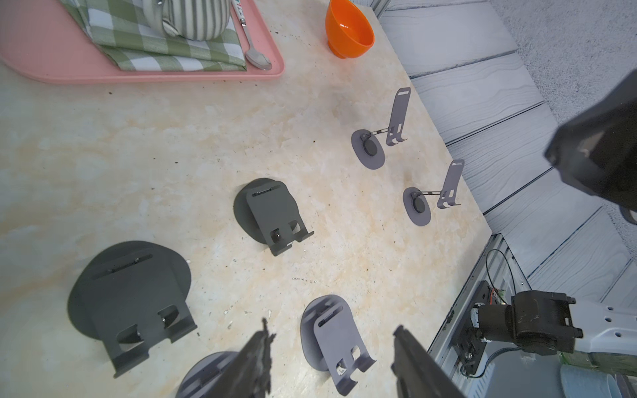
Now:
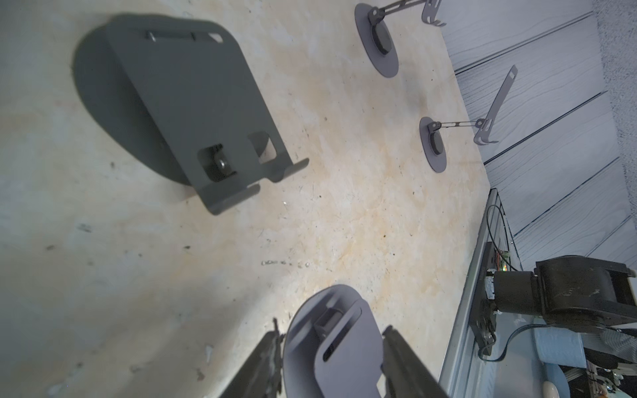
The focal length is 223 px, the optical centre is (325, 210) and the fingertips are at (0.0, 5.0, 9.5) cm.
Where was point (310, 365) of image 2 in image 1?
[312, 327]
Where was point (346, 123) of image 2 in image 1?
[342, 204]
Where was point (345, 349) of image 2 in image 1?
[331, 324]
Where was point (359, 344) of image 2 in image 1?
[339, 324]
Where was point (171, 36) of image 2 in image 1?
[262, 189]
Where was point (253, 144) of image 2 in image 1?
[290, 226]
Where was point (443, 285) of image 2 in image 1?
[422, 309]
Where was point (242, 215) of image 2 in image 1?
[285, 256]
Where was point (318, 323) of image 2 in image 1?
[319, 311]
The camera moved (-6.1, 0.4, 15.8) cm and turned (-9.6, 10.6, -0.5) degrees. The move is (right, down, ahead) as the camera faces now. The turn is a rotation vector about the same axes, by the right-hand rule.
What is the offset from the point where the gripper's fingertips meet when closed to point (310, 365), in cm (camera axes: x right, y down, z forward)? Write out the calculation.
In image 1: (312, 327)
Lens distortion: small, but non-square pixels can throw off triangulation
Estimated depth: about 13.5 cm
Right of the camera: about -1.0 cm
Down from the camera: about 8.7 cm
Offset = (right, down, depth) - fingertips = (-1.0, 8.7, 13.5) - (0.0, 5.0, 9.5) = (-1.0, 3.7, 4.0) cm
Would closing now pinch that exact spot? no
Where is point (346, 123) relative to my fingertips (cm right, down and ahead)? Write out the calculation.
In image 1: (342, 204)
Lens distortion: small
Corrected for the turn = (342, 204) rotated by (9.6, -10.6, 0.5) degrees = (301, 166)
Parallax in x = 301 - 346 = -45 px
Pixels from centre = 301 - 325 = -24 px
Depth = (focal length * move right - pixels from centre * move ahead) / parallax = (223 * (-6.1) - (-24) * 15.8) / (-45) = (-1360.3 - (-379.2)) / (-45) = -981.1 / (-45) = 21.8 cm
Right of the camera: about 2.0 cm
Down from the camera: about -8.0 cm
Offset = (right, down, depth) - fingertips = (2.0, -8.0, 21.8) - (0.0, 5.0, 9.5) = (2.0, -13.0, 12.3) cm
Would closing now pinch that exact spot? no
